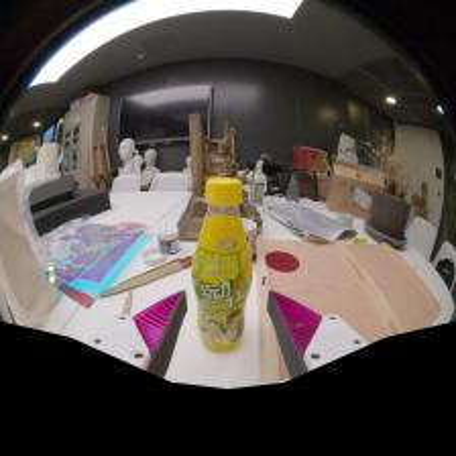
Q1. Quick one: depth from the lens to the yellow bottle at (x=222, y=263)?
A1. The camera is separated from the yellow bottle at (x=222, y=263) by 5.9 inches.

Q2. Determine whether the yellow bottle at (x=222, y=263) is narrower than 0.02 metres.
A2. nope

